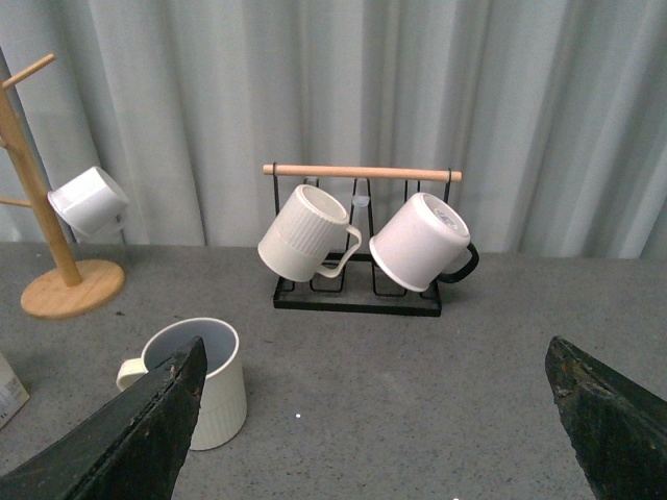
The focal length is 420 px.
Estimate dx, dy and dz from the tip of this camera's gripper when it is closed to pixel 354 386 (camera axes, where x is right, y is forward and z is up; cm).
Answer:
(1.4, 34.9, -12.1)

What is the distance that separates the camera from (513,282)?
62.4 cm

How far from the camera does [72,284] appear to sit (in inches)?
23.11

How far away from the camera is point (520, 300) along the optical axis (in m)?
0.587

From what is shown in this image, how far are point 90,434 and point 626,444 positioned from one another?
93 mm

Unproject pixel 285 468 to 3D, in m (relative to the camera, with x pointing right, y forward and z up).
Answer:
(-0.044, 0.368, -0.190)

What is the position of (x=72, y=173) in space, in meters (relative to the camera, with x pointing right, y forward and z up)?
(-0.401, 0.630, 0.125)

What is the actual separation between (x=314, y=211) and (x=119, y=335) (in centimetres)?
29.3

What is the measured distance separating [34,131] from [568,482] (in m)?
0.773

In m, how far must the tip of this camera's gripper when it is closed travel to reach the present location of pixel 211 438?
0.328

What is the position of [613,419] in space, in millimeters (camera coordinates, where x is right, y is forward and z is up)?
(53, 78, -31)

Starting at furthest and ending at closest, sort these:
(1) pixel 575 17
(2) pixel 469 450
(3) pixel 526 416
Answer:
(1) pixel 575 17, (3) pixel 526 416, (2) pixel 469 450

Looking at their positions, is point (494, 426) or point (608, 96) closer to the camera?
point (494, 426)

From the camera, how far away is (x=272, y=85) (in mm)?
575

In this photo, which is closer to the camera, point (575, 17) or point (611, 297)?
point (575, 17)

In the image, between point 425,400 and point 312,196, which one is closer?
point 425,400

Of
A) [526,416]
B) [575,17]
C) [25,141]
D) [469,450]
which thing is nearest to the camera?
[469,450]

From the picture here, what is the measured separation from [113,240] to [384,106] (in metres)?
0.510

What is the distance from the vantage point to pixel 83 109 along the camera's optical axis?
1.995 ft

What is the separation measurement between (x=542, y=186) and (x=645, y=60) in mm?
210

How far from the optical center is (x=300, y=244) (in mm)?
490

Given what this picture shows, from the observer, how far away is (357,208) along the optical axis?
54.9cm

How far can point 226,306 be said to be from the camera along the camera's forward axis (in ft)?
1.869

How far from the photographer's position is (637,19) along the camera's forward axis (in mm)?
520

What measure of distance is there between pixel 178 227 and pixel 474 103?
20.11 inches

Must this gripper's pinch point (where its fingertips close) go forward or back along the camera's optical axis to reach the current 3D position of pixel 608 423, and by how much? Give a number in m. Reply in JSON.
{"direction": "back", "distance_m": 0.022}

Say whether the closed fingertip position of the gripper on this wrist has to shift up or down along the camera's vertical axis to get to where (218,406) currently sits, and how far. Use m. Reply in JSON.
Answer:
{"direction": "down", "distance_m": 0.108}
